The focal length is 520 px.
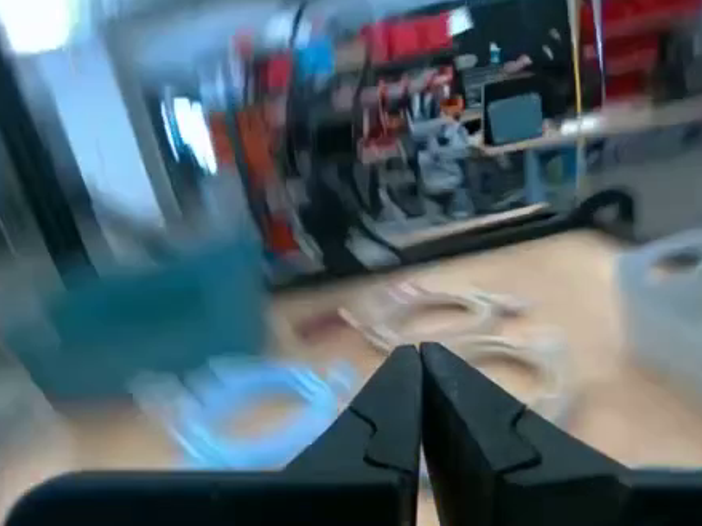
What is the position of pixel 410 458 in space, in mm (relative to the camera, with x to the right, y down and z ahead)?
(7, 23, 60)

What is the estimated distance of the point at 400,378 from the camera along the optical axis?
85mm

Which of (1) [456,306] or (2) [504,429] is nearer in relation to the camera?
(2) [504,429]

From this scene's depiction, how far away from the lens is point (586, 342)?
0.45m

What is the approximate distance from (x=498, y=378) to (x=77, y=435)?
0.39 metres

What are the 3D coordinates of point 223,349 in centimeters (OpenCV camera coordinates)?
(-13.4, 9.1, 54.4)

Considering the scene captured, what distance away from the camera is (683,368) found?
348mm

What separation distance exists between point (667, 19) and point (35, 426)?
375.5cm

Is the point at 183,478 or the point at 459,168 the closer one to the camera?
the point at 183,478

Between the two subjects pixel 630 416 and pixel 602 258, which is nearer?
pixel 630 416

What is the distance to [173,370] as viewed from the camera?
544 mm

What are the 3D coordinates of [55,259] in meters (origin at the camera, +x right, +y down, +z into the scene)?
(-0.407, -0.004, 0.717)

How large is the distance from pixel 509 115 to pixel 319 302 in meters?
2.42

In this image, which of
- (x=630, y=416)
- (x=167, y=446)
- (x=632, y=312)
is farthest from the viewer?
(x=167, y=446)

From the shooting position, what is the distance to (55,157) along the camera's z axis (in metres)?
0.69

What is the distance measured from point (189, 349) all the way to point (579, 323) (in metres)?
0.39

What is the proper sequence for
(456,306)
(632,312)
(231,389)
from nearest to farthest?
1. (632,312)
2. (231,389)
3. (456,306)

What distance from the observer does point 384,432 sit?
2.60 inches

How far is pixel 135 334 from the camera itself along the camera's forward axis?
0.53 meters

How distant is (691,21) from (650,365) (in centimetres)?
356.3

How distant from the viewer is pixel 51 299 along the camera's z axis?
62.8cm

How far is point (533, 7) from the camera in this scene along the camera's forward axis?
3.00 metres

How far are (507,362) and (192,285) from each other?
421 mm
